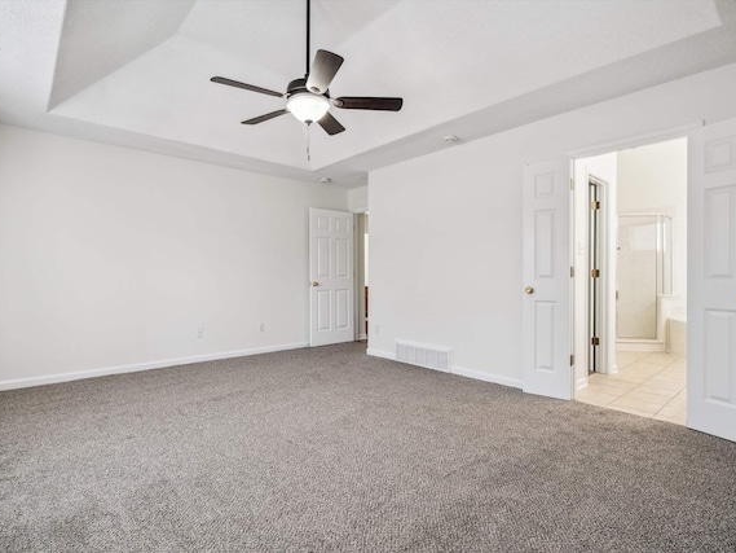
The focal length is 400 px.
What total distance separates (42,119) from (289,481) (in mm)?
3990

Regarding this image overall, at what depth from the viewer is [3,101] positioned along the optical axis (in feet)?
10.7

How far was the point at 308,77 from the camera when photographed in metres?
2.51

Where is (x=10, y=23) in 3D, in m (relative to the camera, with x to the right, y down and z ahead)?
(-2.13, -1.50, 2.28)

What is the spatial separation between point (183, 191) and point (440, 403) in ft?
12.9

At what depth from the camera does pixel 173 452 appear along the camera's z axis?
2.48 metres

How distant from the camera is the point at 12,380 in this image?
12.5 ft

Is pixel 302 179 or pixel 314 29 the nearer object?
pixel 314 29

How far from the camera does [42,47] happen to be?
2520 millimetres

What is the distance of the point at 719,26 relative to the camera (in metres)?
2.38

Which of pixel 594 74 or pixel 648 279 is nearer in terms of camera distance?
pixel 594 74

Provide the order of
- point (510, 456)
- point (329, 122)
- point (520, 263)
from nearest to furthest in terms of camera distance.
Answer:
point (510, 456)
point (329, 122)
point (520, 263)

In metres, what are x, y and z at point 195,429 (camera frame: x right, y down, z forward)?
(-1.26, 1.12, 2.86)

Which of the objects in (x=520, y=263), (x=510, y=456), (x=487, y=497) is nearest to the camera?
(x=487, y=497)

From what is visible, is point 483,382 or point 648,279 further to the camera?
point 648,279

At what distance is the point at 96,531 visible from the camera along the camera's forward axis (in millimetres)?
1707

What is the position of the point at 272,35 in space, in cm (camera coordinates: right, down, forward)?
(-89, -224, 365)

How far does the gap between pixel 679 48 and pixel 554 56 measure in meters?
0.73

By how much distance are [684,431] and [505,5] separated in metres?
3.30

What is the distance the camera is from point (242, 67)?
4.03m

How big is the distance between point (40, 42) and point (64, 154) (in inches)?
77.2

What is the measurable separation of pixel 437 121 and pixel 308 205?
2920 mm

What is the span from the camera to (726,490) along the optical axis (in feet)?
7.02
